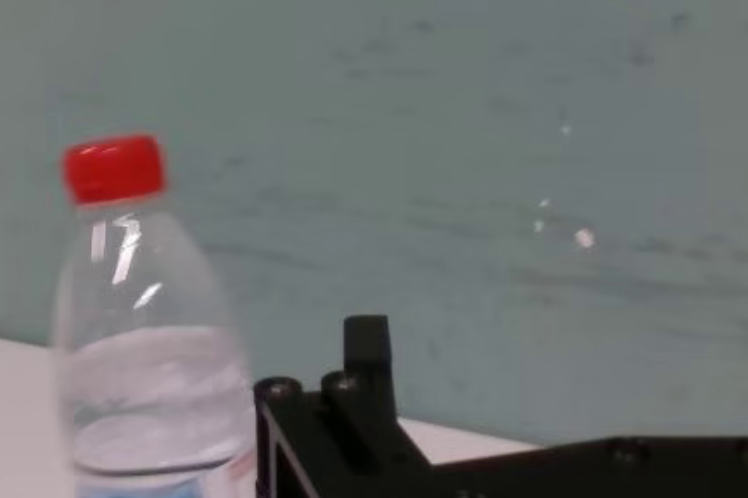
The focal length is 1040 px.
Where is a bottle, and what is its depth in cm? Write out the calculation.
Pixel: (154, 388)
Endpoints: (56, 387), (246, 352)
Apparent span = sqrt((246 - 56)^2 + (387 - 352)^2) = 193 px
True span ≈ 6.3 cm
Distance from the camera = focal length * true span / apparent span = 1040 * 6.3 / 193 = 33.9 cm
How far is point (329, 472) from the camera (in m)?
0.12
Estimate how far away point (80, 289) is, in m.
0.34
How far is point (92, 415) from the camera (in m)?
0.32
